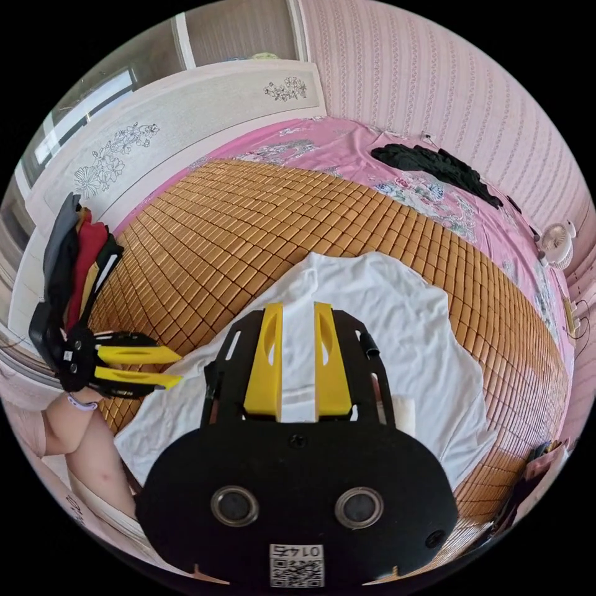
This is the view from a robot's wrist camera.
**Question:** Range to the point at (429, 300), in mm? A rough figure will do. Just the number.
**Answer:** 243

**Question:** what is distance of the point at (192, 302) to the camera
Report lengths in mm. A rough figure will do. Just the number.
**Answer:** 282

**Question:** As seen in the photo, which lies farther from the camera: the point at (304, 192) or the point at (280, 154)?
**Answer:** point at (280, 154)

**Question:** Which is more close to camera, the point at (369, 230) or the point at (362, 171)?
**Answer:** point at (369, 230)

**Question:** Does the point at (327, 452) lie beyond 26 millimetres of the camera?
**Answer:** Yes

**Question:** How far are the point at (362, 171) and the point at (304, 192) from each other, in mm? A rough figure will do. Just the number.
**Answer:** 242

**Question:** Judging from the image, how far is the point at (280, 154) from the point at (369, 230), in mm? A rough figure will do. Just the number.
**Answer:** 561

